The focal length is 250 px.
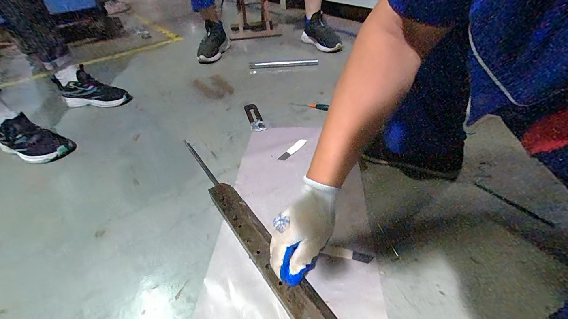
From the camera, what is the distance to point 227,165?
63.9 centimetres

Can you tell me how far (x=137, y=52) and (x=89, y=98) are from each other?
2.095ft

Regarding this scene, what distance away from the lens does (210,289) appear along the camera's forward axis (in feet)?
1.387

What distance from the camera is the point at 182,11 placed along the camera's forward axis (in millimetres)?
2343

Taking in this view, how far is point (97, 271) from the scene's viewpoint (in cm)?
45.8

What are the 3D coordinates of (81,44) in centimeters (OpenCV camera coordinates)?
(-104.9, -59.4, 127.8)

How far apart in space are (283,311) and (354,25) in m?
1.315

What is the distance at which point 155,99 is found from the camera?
893mm

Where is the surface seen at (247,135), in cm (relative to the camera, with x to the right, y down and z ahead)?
(-10.8, -7.2, 73.9)

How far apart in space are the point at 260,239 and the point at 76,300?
32.8 cm

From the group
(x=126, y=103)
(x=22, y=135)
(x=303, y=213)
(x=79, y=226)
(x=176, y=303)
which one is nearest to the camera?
(x=303, y=213)

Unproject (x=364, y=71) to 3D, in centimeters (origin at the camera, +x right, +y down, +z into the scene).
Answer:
(10.3, -11.3, 31.9)

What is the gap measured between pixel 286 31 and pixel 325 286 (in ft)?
4.384

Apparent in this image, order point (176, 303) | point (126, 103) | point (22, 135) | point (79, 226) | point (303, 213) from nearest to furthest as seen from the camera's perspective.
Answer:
point (303, 213) → point (176, 303) → point (79, 226) → point (22, 135) → point (126, 103)

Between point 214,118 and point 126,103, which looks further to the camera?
point 126,103

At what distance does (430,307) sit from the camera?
37.6 cm

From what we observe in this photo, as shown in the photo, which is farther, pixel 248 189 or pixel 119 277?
pixel 248 189

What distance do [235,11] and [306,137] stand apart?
3.800 ft

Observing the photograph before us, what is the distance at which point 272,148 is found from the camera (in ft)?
2.215

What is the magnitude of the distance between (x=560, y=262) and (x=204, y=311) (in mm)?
558

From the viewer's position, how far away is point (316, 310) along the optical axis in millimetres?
349

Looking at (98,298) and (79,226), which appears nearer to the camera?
(98,298)

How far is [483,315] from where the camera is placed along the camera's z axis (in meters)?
0.366
